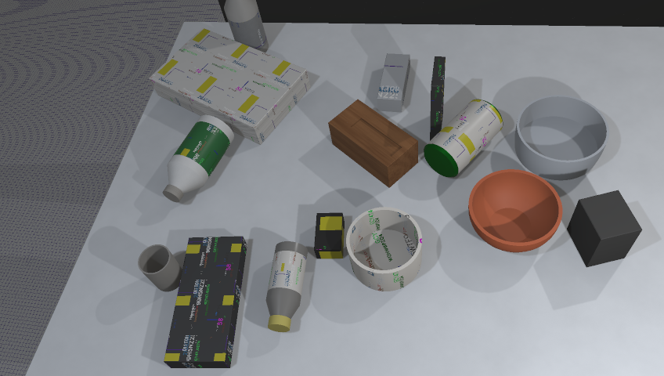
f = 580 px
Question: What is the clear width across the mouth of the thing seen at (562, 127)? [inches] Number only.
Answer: 4.9

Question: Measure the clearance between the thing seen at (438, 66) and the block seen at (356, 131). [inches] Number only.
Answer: 1.7

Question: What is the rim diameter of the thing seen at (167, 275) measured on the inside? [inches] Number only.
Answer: 1.7

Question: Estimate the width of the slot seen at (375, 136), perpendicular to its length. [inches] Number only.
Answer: 0.9

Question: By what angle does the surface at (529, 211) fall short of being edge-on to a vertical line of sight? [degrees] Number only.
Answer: 53

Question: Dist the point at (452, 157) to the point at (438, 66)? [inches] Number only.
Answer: 5.3

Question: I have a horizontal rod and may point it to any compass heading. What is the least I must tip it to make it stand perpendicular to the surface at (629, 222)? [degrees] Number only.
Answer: 90

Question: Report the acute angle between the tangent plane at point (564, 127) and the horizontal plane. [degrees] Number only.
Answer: 0

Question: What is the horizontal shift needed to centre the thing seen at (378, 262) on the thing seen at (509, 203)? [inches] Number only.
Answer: 7.4

